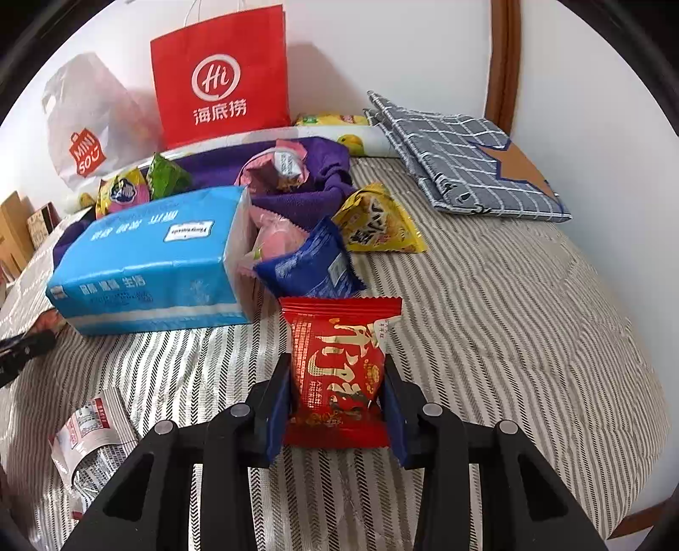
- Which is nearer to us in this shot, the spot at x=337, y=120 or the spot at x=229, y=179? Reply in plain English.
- For the spot at x=337, y=120 versus the spot at x=229, y=179, closer to the camera is the spot at x=229, y=179.
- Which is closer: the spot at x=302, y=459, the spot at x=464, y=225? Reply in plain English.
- Weighing the spot at x=302, y=459 against the spot at x=464, y=225 for camera distance, the nearer is the spot at x=302, y=459.
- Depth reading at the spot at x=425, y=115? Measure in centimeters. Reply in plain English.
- The estimated depth of the spot at x=425, y=115 from the camera is 38.1 cm.
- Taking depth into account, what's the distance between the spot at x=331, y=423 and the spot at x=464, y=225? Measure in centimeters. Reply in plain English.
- The spot at x=331, y=423 and the spot at x=464, y=225 sit about 22.6 cm from each other.
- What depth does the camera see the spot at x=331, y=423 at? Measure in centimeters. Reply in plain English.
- The z-distance from the camera to the spot at x=331, y=423 is 9.4 cm.
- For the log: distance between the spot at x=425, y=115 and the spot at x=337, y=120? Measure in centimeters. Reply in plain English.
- Straight-line distance, the spot at x=425, y=115 to the spot at x=337, y=120: 16.6 cm.
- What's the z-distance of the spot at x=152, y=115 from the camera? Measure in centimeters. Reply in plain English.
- The distance between the lens and the spot at x=152, y=115 is 32.3 cm.
